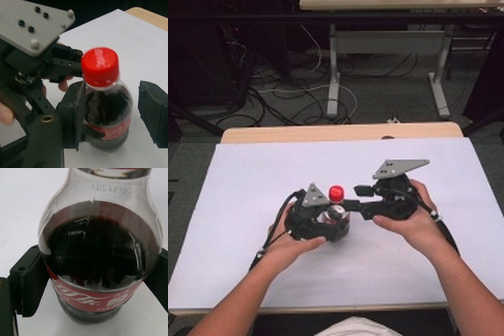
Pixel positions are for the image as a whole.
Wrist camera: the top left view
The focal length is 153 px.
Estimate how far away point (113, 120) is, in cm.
14.5
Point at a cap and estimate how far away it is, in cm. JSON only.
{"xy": [100, 66], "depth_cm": 11.8}
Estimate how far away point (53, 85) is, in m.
0.352
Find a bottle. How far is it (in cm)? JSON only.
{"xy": [107, 101], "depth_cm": 13.7}
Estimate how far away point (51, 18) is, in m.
0.123
